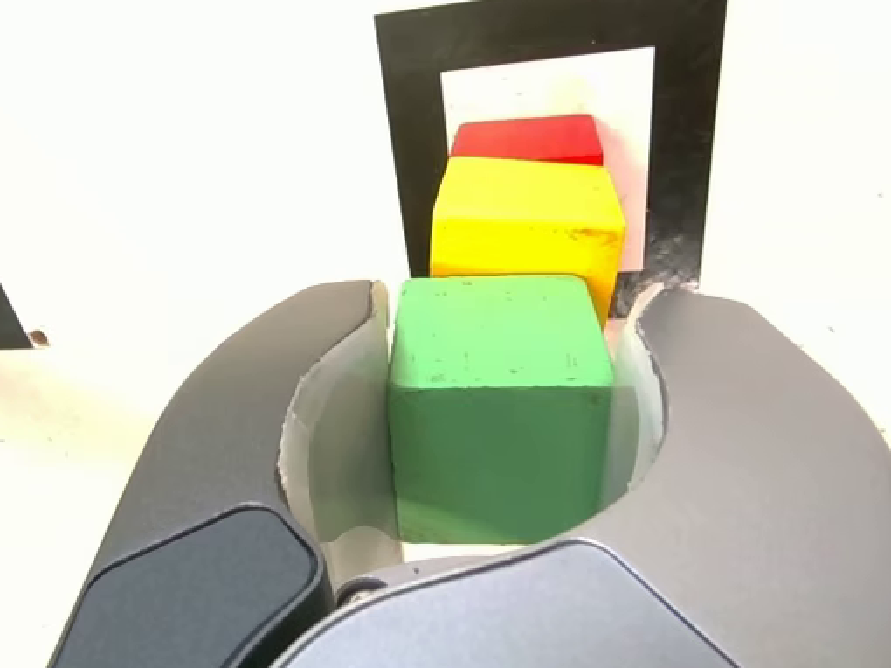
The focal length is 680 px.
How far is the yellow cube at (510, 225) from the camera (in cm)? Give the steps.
True size ~ 3.9 cm
Opposite edges: (436, 210), (620, 249)
Size in the image = sqrt((620 - 436)**2 + (249 - 210)**2) = 188 px
Depth = focal length * true size / size in the image = 680 * 3.9 / 188 = 14.1 cm
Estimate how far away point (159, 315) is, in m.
0.274
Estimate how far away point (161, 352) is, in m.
0.284
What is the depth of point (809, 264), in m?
0.218
